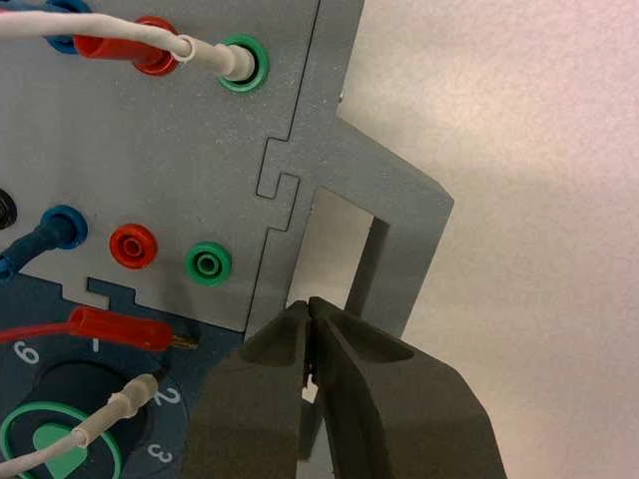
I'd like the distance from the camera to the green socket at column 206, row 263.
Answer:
Close to 12.7 cm.
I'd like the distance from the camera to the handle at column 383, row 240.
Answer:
Close to 12.3 cm.
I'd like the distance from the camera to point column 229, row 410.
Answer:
Close to 7.0 cm.
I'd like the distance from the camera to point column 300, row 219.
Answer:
Close to 12.1 cm.
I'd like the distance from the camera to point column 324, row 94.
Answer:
Close to 10.8 cm.
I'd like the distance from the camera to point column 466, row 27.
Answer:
Close to 16.9 cm.
